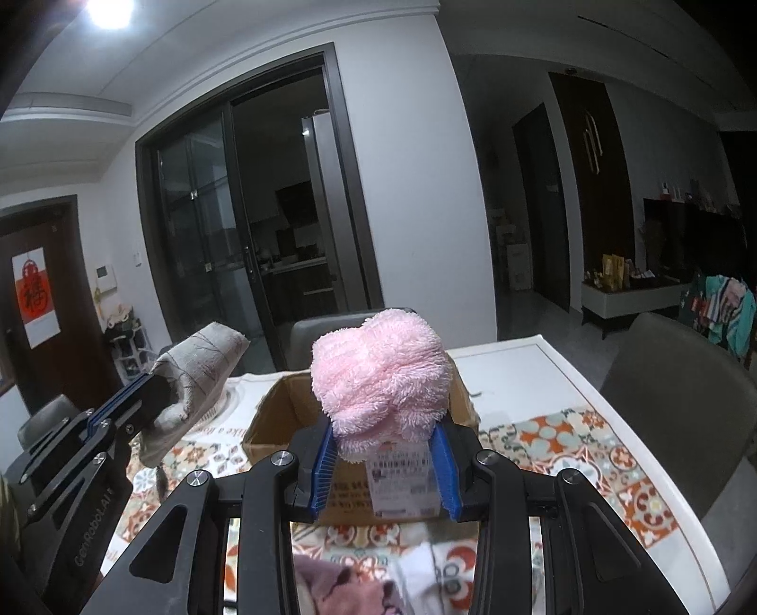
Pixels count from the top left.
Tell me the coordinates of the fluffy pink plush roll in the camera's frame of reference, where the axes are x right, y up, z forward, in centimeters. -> (0.0, -1.8, 10.1)
